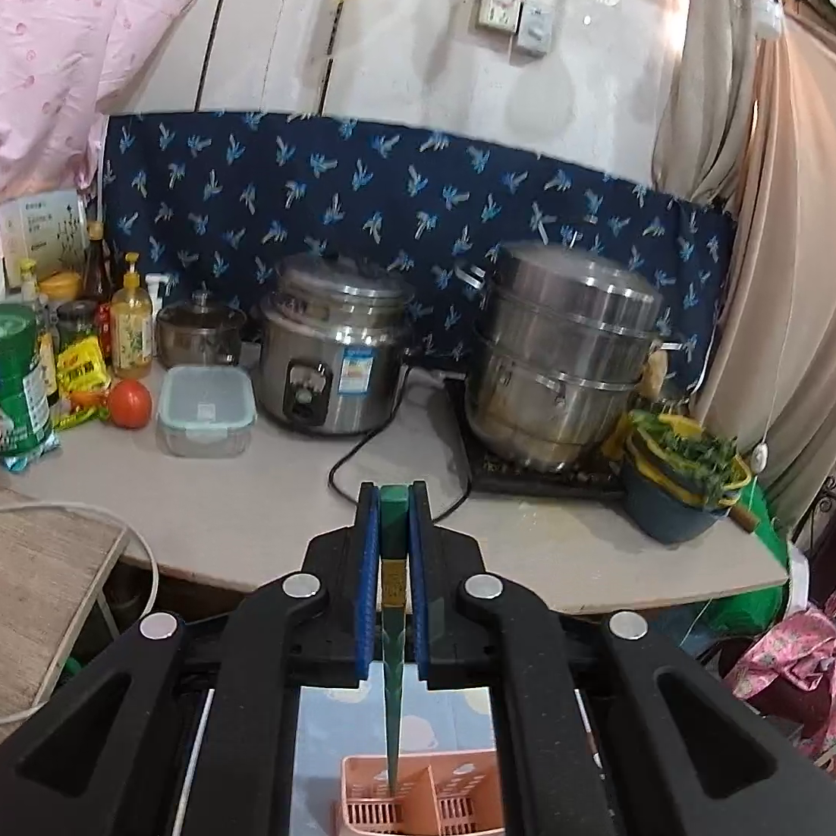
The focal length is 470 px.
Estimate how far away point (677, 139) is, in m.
0.869
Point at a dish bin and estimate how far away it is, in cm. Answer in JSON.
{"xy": [208, 406], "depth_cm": 65.5}
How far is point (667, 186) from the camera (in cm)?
93.8
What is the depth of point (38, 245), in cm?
66.7
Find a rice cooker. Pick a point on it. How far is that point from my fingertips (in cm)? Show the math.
Where the fingertips would meet: pixel (392, 494), depth ≈ 13.1 cm
Rice cooker: pixel (334, 341), depth ≈ 67.6 cm
Ahead = object depth − fingertip depth = 67.6 − 13.1 = 54.5 cm
Right of the fingertips ≈ -8.5 cm
Down from the fingertips ≈ -8.0 cm
Distance = √(ahead² + right² + down²) = √(54.5² + (-8.5)² + (-8.0)²) = 55.7 cm
